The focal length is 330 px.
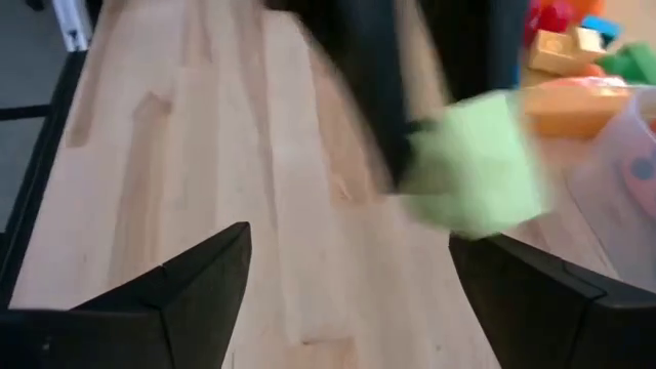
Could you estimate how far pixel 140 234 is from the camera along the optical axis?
253 millimetres

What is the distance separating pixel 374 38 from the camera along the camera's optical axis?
73 millimetres

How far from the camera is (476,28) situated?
87mm

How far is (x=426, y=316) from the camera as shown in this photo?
0.731 feet

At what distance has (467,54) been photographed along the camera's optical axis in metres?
0.091

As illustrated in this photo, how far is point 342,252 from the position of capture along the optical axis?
245 millimetres

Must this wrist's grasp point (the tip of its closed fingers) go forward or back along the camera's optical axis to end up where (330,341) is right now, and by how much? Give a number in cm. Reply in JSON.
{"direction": "forward", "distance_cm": 10.7}

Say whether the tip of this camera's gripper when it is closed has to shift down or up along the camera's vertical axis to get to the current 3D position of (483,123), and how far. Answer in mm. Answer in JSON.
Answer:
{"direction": "up", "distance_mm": 32}

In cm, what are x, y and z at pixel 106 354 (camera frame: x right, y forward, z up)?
(-3.0, 4.5, -2.3)

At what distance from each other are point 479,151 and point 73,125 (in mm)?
358

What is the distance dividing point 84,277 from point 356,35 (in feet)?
0.867

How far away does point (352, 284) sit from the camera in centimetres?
23.3

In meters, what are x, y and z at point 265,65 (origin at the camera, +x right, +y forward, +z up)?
(-0.063, 0.340, 0.120)

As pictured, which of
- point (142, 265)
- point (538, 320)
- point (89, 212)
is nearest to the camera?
point (538, 320)

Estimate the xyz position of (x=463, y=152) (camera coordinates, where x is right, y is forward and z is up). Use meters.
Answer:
(0.030, 0.072, 0.007)

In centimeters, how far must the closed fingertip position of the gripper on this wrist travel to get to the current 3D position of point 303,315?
13.7

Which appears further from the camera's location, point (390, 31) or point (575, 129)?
point (575, 129)

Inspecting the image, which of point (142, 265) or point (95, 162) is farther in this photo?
point (95, 162)

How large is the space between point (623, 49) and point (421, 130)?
0.344 meters

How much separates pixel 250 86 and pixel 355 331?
23.9cm

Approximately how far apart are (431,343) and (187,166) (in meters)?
0.230

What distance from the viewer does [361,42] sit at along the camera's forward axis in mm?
73

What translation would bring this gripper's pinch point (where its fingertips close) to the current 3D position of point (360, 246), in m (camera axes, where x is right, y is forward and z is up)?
(0.014, 0.138, -0.029)

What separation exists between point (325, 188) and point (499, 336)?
196mm

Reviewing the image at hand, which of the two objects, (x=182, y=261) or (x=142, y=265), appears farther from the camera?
(x=142, y=265)

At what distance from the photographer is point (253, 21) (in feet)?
1.232

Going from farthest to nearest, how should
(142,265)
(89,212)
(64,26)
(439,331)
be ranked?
(64,26)
(89,212)
(142,265)
(439,331)
